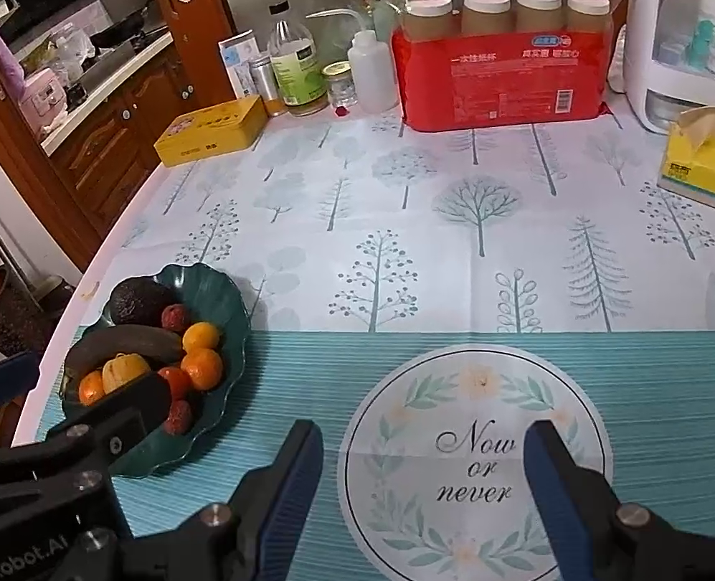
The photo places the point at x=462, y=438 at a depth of 29.9 cm.
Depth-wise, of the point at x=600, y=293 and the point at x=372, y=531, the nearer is the point at x=372, y=531.
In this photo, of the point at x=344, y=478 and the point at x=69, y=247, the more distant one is the point at x=69, y=247.
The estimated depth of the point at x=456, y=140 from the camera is 53.5 cm.
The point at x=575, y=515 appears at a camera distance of 7.3 cm.
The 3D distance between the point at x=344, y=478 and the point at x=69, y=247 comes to 130.9 cm.
